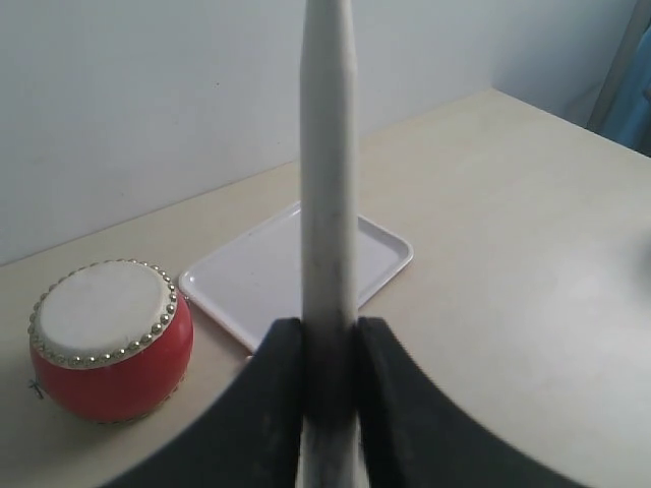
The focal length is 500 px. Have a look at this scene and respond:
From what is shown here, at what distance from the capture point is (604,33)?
1261mm

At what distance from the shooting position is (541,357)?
21.35 inches

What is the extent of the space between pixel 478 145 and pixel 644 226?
286mm

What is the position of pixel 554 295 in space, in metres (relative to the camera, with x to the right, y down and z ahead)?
(0.281, 0.090, 0.613)

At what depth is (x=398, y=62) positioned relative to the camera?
862 millimetres

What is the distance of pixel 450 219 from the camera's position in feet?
2.382

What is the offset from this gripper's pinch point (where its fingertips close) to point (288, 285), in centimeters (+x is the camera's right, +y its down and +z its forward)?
(-4.5, 4.6, 49.1)

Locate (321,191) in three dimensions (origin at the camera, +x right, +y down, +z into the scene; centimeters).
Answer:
(0.0, -0.6, 10.7)

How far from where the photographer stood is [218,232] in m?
0.689

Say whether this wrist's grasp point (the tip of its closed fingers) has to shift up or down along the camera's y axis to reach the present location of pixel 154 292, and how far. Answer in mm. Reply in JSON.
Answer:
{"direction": "down", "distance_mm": 33}

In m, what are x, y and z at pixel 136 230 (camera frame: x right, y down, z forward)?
(-0.256, 0.012, 0.689)

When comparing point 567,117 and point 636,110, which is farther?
point 636,110

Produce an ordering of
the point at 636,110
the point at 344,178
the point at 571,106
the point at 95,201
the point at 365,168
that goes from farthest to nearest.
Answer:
1. the point at 636,110
2. the point at 571,106
3. the point at 365,168
4. the point at 95,201
5. the point at 344,178

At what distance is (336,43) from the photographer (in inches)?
4.04

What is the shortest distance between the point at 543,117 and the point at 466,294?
53.6 cm

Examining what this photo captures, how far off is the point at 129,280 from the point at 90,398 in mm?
105

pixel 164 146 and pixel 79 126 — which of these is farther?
pixel 164 146

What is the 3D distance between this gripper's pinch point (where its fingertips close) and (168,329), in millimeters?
360

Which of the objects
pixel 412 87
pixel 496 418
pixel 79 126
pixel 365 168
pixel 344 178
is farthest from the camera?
pixel 412 87

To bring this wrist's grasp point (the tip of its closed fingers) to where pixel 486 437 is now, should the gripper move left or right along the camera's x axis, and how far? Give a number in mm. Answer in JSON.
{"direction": "right", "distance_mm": 21}

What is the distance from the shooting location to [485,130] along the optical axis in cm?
93.5

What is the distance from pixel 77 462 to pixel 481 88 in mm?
964

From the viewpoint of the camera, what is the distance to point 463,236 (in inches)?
27.41

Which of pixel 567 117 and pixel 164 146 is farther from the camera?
pixel 567 117

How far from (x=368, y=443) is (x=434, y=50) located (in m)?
0.899

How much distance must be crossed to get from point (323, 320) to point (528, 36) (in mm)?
1122

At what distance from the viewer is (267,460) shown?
0.064m
